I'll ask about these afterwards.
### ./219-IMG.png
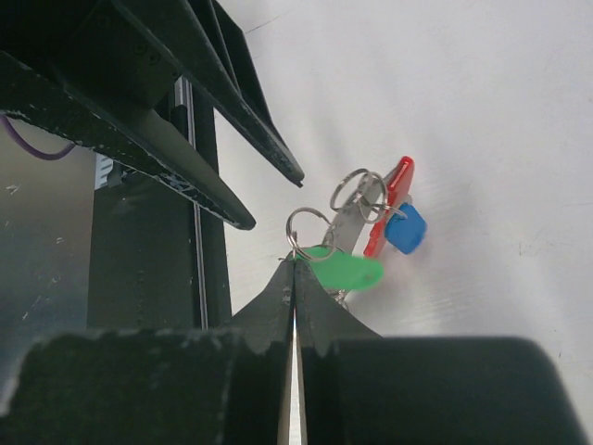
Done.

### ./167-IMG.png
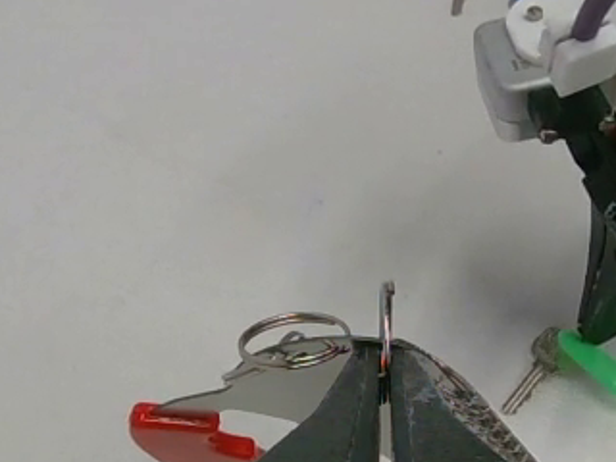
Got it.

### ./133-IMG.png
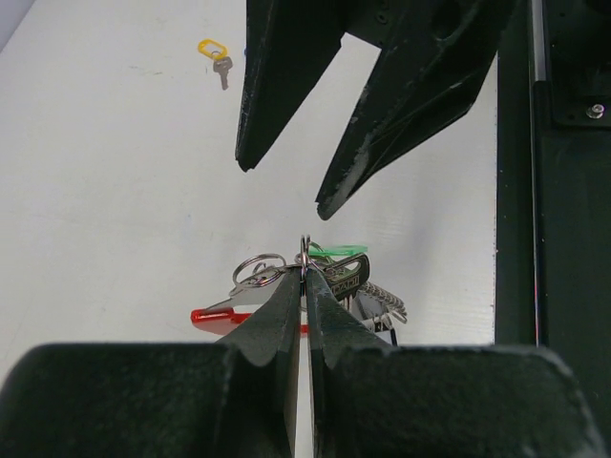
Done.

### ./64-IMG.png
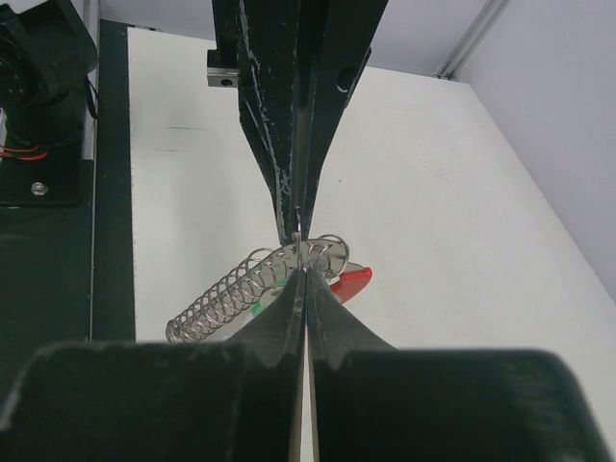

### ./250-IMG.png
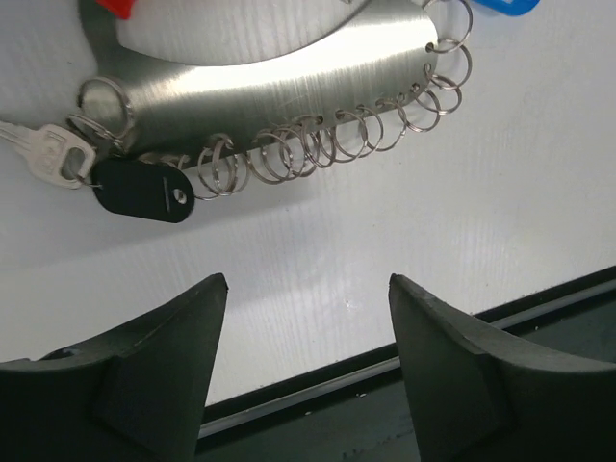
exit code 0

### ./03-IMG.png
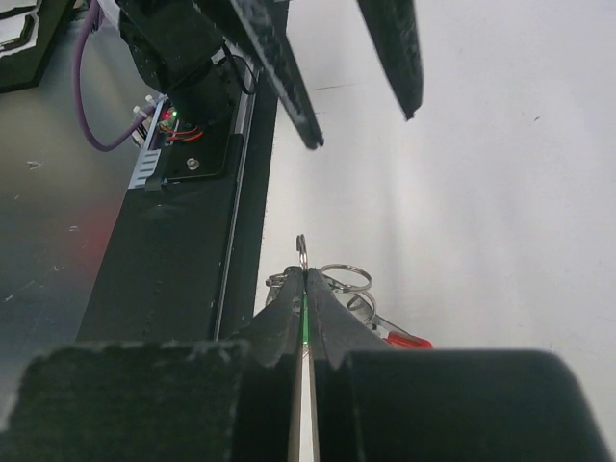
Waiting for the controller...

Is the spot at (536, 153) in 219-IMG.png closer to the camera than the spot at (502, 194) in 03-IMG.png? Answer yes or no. Yes.
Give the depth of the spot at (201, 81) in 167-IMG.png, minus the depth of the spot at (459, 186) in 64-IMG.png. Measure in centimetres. -11.7 cm.
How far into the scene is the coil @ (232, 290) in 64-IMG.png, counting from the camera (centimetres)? About 21.2 cm.
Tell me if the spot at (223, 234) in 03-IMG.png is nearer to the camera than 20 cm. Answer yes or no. No.
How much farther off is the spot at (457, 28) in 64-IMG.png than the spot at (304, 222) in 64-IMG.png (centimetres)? About 61.6 cm.
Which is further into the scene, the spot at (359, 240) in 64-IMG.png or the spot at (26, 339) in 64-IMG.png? The spot at (359, 240) in 64-IMG.png.
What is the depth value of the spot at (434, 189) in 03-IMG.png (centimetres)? About 34.9 cm.
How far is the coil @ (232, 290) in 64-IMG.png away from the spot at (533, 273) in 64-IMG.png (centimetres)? About 52.7 cm.
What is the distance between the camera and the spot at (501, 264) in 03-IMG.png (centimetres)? About 30.2 cm.
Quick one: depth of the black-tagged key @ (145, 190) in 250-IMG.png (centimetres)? About 14.7 cm.
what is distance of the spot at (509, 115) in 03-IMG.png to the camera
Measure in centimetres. About 37.6 cm.
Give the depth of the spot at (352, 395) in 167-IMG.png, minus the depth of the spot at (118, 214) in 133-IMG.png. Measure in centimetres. -28.9 cm.
